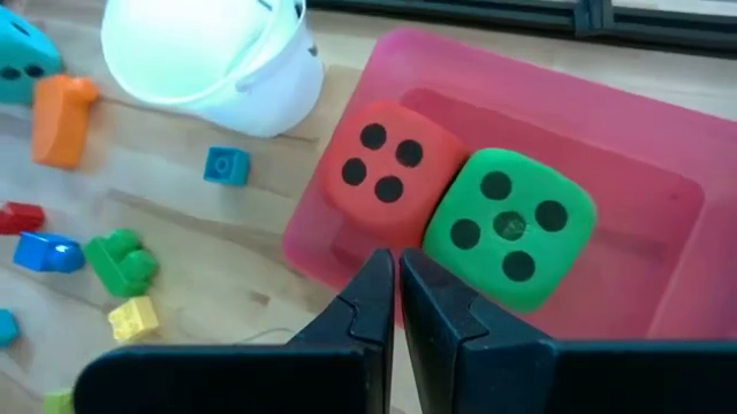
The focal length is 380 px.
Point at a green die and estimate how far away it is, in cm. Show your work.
Position in the image: (506, 224)
Edges: (450, 186), (570, 265)
Span in the image = √((570 − 450)² + (265 − 186)²) = 144 px
True span ≈ 7.7 cm
Depth = focal length × true span ÷ span in the image = 380 × 7.7 ÷ 144 = 20.3 cm
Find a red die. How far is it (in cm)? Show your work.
Position in the image: (386, 161)
Edges: (357, 224), (418, 114)
Span in the image = √((418 − 357)² + (224 − 114)²) = 126 px
True span ≈ 7.8 cm
Depth = focal length × true span ÷ span in the image = 380 × 7.8 ÷ 126 = 23.5 cm
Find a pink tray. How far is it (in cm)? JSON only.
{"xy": [645, 150], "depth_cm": 26.3}
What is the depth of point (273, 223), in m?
0.34
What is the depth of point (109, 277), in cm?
34.0
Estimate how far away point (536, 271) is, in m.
0.20
